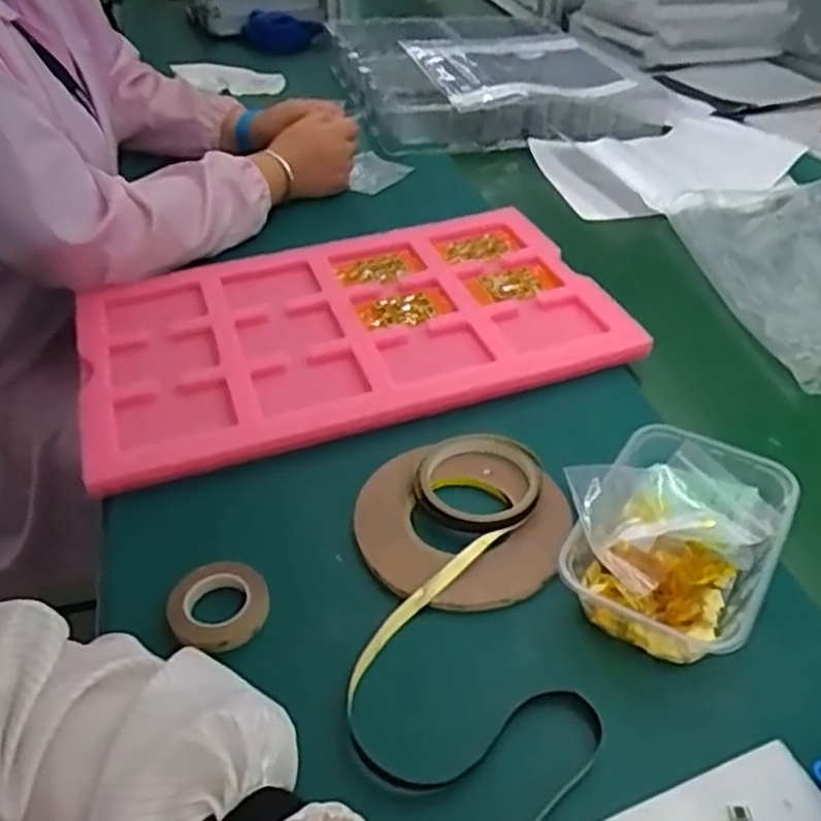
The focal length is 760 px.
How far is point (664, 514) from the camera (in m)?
0.482
